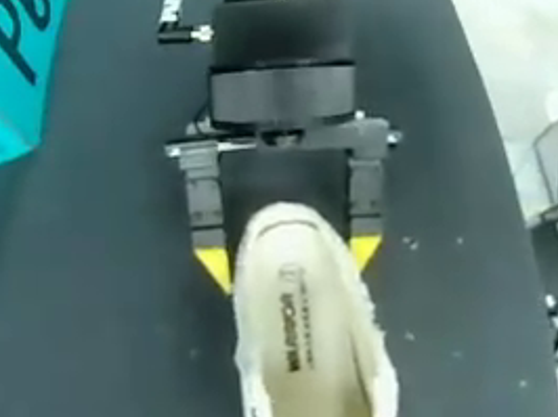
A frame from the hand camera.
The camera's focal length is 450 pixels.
From where this photo was taken, how far away is the spot at pixel (x=91, y=86)? Approximately 36 cm.
From where this photo was taken, how far away is the spot at pixel (x=101, y=11)? Approximately 39 cm.
From where this photo was taken, how far away is the spot at pixel (x=3, y=281)? Approximately 31 cm.
From where this photo was taken, how far away is the spot at pixel (x=550, y=407)? Approximately 29 cm.
From where this photo was taken, how far away is the spot at pixel (x=332, y=262)? Approximately 28 cm.
From where this photo was taken, how far away is the spot at pixel (x=288, y=216)? Approximately 28 cm.
Can you tell how far the spot at pixel (x=420, y=269) is from the camera? Approximately 32 cm.
What's the as-the-crow-flies distance from the spot at pixel (x=91, y=86) to the spot at pixel (x=420, y=269)? Approximately 32 cm.
